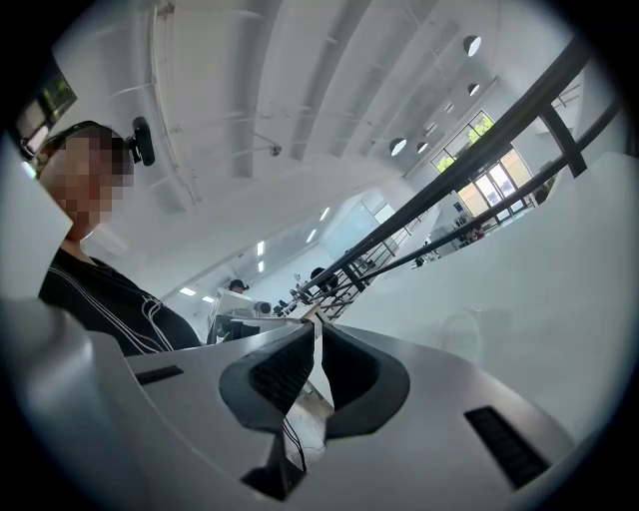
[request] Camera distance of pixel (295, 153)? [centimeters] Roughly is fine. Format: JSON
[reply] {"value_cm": 373}
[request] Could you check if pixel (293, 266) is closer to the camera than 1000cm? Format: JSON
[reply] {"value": true}
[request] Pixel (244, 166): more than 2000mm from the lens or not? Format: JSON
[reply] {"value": true}
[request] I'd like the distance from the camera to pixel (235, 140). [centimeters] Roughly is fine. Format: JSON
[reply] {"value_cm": 228}
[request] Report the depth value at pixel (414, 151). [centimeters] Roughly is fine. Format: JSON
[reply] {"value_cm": 543}
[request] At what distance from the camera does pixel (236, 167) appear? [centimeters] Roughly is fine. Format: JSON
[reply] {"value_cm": 284}
